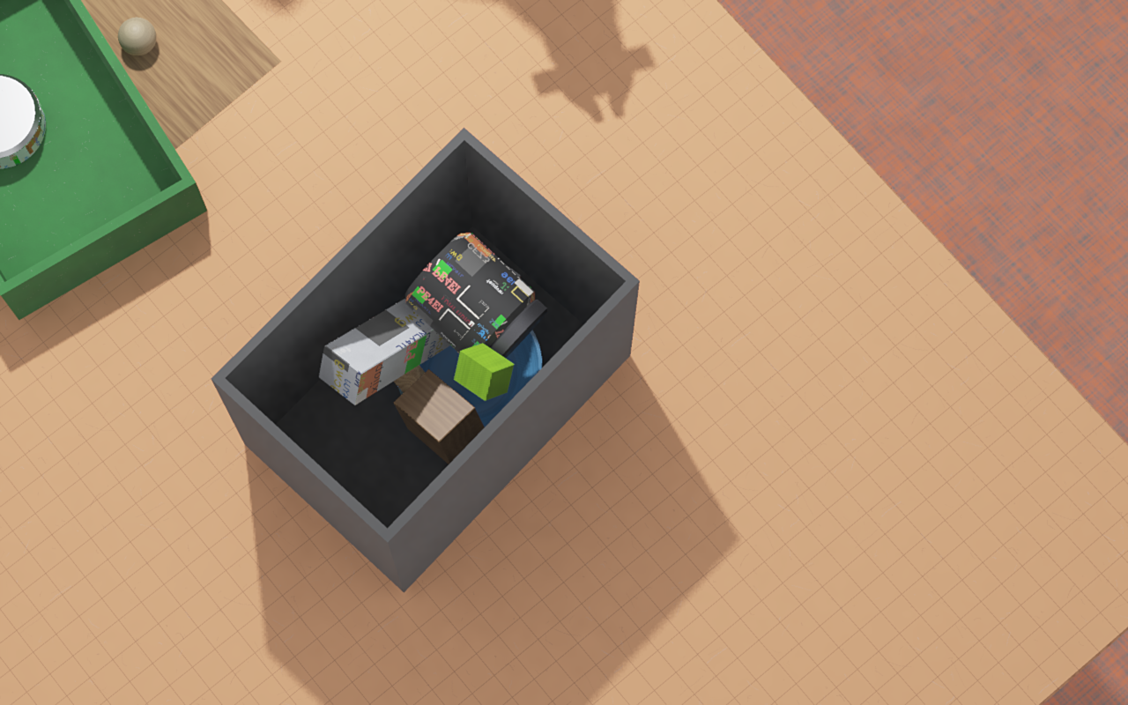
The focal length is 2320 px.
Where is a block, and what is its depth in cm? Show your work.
Location: (484, 372)
Edge pixels: (459, 355), (507, 388)
Apparent span = sqrt((507 - 459)^2 + (388 - 355)^2) = 58 px
Actual span: about 4.9 cm
Depth = focal length * actual span / apparent span = 2320 * 4.9 / 58 = 196.0 cm
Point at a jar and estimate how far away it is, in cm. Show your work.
Location: (474, 298)
Edge pixels: (431, 262), (519, 343)
Apparent span = sqrt((519 - 431)^2 + (343 - 262)^2) = 120 px
Actual span: about 10.1 cm
Depth = focal length * actual span / apparent span = 2320 * 10.1 / 120 = 195.3 cm
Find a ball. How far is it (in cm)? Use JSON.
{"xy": [137, 36], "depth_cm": 217.6}
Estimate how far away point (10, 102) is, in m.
2.152
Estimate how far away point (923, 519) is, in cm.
208.6
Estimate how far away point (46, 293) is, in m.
2.116
